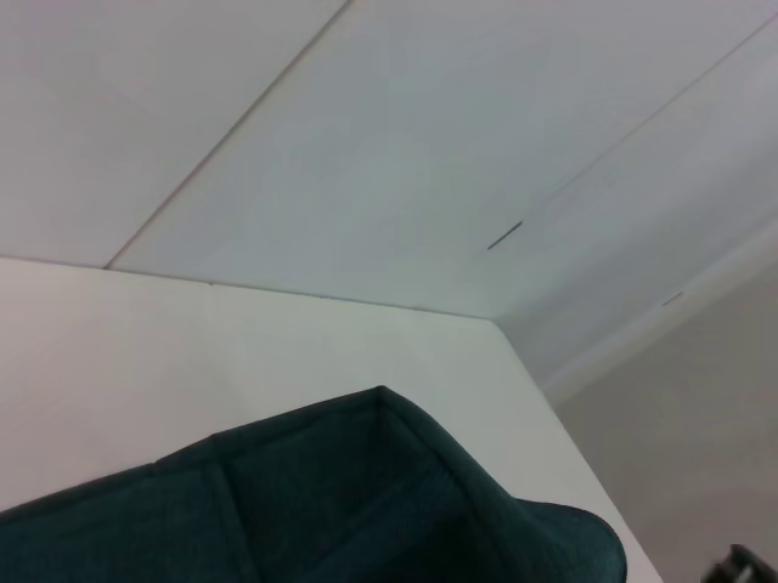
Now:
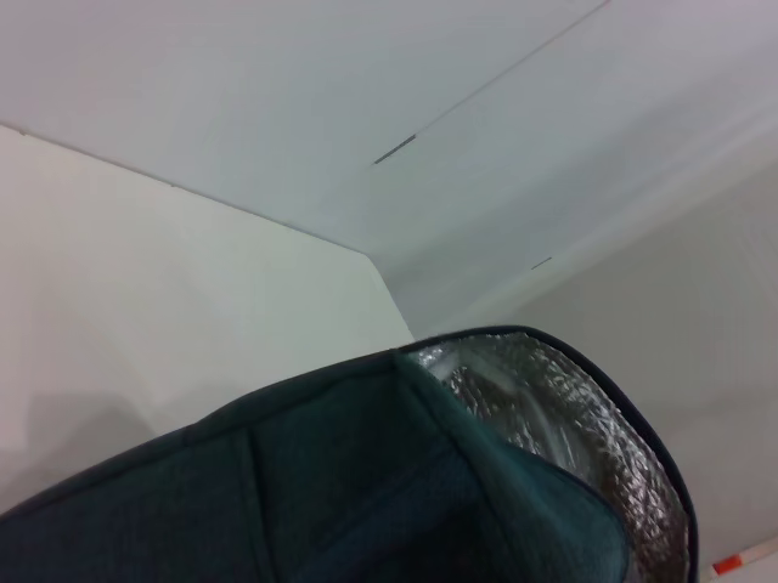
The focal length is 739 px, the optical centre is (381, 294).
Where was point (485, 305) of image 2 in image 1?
[617, 343]
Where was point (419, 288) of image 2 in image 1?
[546, 338]
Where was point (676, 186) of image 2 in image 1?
out of view
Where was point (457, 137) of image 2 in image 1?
[558, 217]
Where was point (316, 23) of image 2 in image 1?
[421, 168]
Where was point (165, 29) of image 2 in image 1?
[308, 198]
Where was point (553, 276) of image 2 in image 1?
[685, 308]
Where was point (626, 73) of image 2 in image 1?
[714, 138]
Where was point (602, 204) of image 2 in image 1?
[721, 241]
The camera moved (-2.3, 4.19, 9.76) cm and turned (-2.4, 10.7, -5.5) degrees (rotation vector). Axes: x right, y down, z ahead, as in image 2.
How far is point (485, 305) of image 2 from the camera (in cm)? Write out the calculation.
Match in image 1: (617, 343)
Lens distortion: small
Without the rotation = (617, 343) rotated by (2.4, -10.7, 5.5) degrees = (468, 326)
Disparity in y = 326 - 305 = 21 px
Pixels from centre = 326 - 294 = 32 px
Depth = (focal length × move down - pixels from centre × move ahead) / disparity = (739 × 4.19 - 32 × 9.76) / 21 = (3096.41 - 312.32) / 21 = 2784.09 / 21 = 132.6 cm
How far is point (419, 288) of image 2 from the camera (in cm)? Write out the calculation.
Match in image 1: (546, 338)
Lens distortion: small
Without the rotation = (546, 338) rotated by (2.4, -10.7, 5.5) degrees = (402, 315)
Disparity in y = 315 - 288 = 27 px
Pixels from centre = 315 - 294 = 21 px
Depth = (focal length × move down - pixels from centre × move ahead) / disparity = (739 × 4.19 - 21 × 9.76) / 27 = (3096.41 - 204.96) / 27 = 2891.45 / 27 = 107.1 cm
